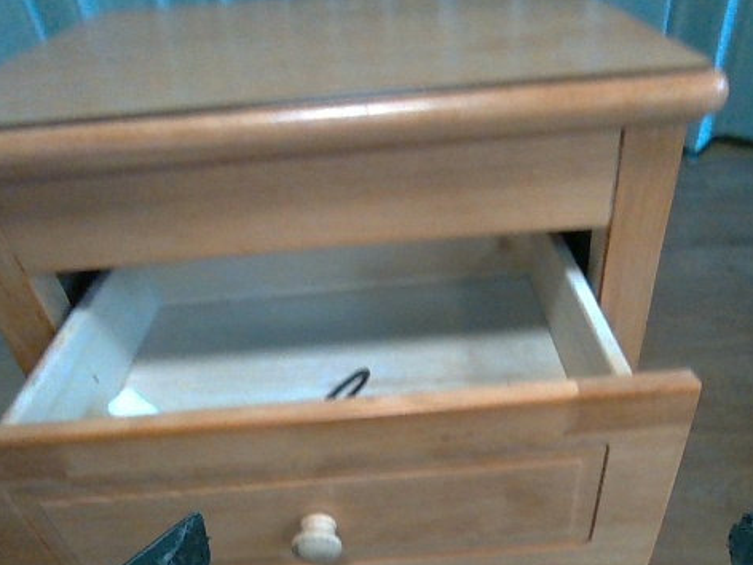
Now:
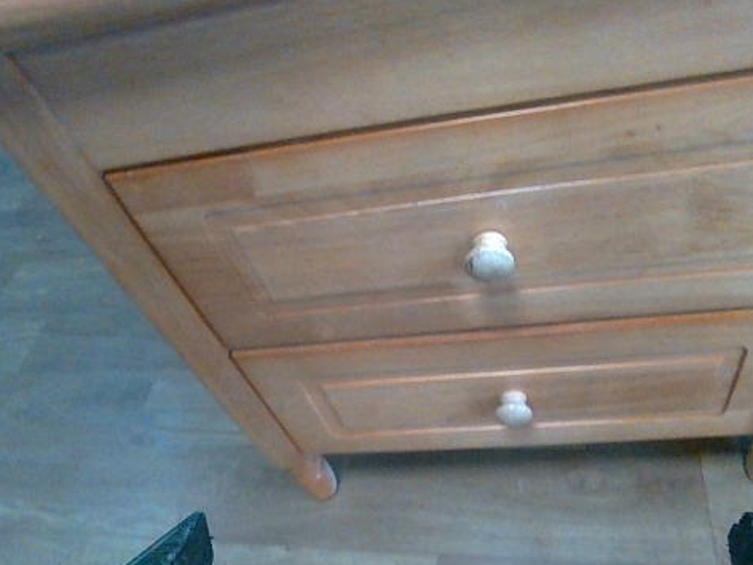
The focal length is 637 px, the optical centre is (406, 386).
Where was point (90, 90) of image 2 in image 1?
[35, 214]
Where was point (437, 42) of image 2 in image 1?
[291, 202]
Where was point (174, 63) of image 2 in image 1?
[105, 201]
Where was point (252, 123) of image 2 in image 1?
[158, 247]
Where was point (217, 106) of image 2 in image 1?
[133, 232]
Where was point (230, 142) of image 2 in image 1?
[139, 259]
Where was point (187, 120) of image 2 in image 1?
[108, 241]
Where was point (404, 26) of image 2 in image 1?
[269, 191]
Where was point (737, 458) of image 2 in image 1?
hidden
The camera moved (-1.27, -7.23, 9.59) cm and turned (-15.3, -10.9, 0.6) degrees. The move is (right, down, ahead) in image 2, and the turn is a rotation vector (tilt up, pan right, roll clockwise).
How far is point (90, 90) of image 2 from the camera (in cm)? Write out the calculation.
Same point in image 1: (35, 214)
Lens distortion: small
Corrected for the turn = (35, 214) rotated by (15.3, 10.9, -0.6) degrees = (150, 42)
Disparity in x = 150 - 90 = 60 px
Pixels from centre = 150 - 406 = -256 px
Depth = (focal length * move right - pixels from centre * move ahead) / disparity = (637 * (-1.27) - (-256) * 9.59) / 60 = (-808.99 - (-2455.04)) / 60 = 1646.05 / 60 = 27.4 cm
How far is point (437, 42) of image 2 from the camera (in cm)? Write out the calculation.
Same point in image 1: (291, 202)
Lens distortion: small
Corrected for the turn = (291, 202) rotated by (15.3, 10.9, -0.6) degrees = (405, 3)
Disparity in y = 3 - 42 = -39 px
Pixels from centre = 3 - 386 = -383 px
Depth = (focal length * move down - pixels from centre * move ahead) / disparity = (637 * (-7.23) - (-383) * 9.59) / (-39) = (-4605.51 - (-3672.97)) / (-39) = -932.54 / (-39) = 23.9 cm
